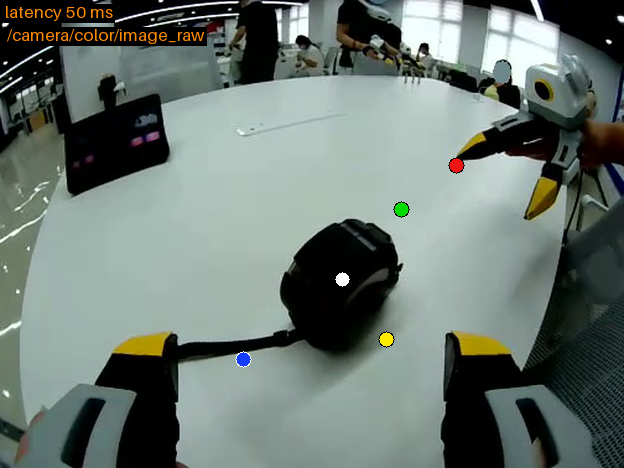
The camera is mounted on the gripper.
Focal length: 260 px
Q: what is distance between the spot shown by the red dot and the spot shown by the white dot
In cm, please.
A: roughly 43.2 centimeters
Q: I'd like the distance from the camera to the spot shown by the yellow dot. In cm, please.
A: About 20.1 centimeters from the camera.
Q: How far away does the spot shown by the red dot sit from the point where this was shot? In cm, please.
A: That's 45.0 centimeters.
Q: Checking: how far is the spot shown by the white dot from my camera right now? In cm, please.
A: 15.1 centimeters from the camera.
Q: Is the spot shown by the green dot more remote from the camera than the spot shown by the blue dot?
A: yes
